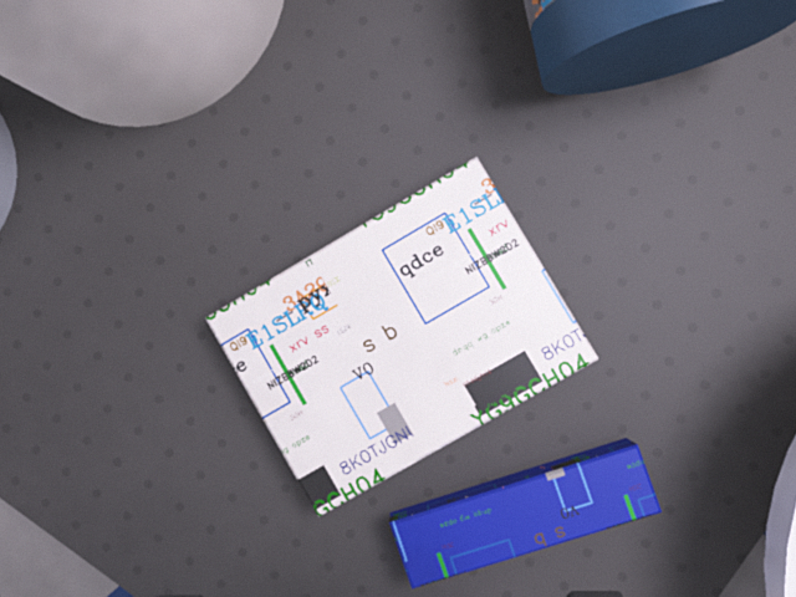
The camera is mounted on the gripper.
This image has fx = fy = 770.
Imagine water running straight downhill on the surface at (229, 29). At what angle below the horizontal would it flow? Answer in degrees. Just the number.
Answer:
89
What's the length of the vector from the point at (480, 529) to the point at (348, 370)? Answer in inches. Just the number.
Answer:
2.3
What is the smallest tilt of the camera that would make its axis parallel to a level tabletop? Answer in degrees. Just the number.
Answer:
89
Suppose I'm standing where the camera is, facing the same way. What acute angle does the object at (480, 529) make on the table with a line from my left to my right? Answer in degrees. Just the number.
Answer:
19
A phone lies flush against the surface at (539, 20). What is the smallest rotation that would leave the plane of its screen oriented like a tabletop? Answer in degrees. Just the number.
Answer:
82
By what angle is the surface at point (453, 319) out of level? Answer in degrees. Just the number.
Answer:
0
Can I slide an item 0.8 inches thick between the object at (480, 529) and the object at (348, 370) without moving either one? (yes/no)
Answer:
no
